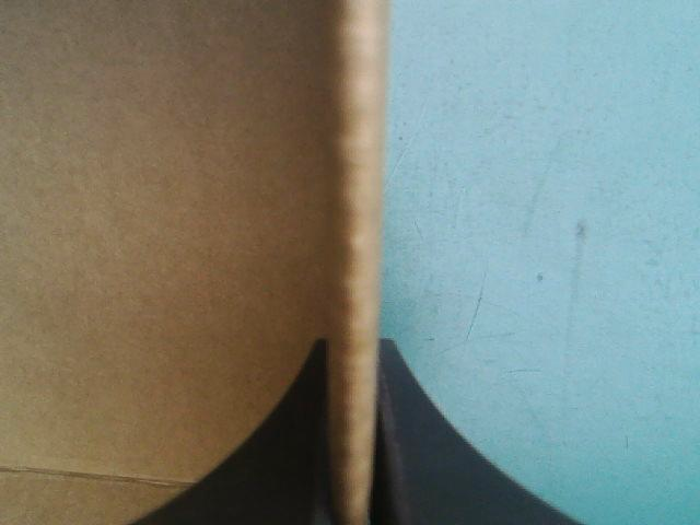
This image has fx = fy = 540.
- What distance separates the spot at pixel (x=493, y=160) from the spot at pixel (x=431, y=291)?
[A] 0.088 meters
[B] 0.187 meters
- [A] 0.088 meters
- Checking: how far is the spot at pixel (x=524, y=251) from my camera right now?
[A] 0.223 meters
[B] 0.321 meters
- [B] 0.321 meters
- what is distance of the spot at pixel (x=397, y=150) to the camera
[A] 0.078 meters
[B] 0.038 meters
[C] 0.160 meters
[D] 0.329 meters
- [D] 0.329 meters
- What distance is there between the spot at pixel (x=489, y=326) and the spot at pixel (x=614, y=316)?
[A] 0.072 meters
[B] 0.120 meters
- [A] 0.072 meters
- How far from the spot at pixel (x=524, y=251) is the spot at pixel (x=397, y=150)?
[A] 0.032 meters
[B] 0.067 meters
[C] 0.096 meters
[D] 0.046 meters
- [C] 0.096 meters
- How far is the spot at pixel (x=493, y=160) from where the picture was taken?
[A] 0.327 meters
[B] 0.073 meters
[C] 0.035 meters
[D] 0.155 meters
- [A] 0.327 meters
